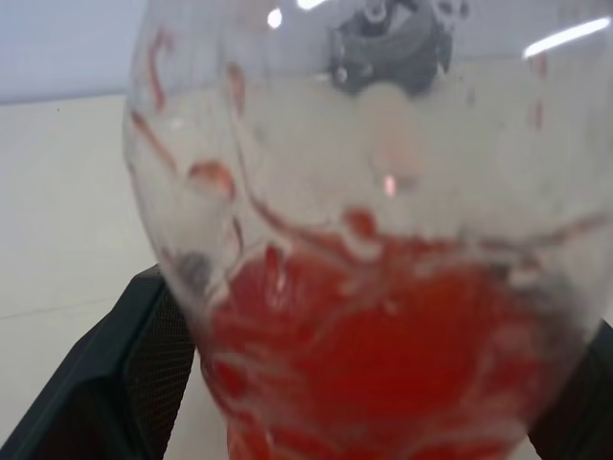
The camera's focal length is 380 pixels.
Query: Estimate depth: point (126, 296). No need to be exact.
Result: ~70 mm
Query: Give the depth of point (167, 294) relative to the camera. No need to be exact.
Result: ~73 mm
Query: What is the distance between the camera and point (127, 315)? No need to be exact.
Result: ~66 mm
